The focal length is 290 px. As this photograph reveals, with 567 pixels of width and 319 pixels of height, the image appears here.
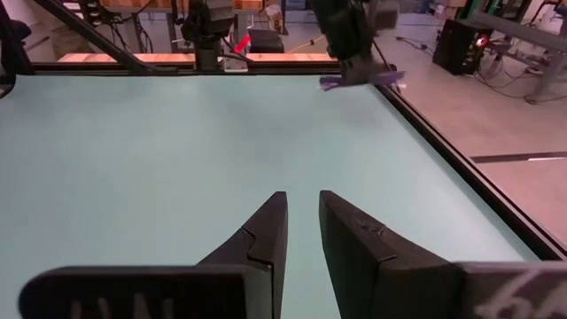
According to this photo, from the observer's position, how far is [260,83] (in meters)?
0.620

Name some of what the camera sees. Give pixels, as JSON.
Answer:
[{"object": "cable", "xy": [334, 81]}]

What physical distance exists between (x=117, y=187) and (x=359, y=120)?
0.391m

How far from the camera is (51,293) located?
0.035 metres

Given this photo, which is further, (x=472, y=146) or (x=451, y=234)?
(x=472, y=146)

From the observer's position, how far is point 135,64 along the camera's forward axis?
0.596 meters

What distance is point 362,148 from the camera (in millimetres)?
444

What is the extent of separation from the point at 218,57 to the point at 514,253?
1.966 ft

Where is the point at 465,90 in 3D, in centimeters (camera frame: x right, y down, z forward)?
(174.5, -63.4, 269.6)

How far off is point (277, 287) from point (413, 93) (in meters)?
2.849

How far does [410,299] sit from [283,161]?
1.188 ft

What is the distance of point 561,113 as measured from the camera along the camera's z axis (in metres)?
2.363

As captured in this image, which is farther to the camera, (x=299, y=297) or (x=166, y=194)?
(x=166, y=194)

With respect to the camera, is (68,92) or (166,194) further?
(68,92)

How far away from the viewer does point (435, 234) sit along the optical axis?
31.6 centimetres

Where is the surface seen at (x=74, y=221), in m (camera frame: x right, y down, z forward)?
(-0.223, 0.069, 0.307)

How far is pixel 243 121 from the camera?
1.610 feet

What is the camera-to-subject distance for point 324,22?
1.387ft
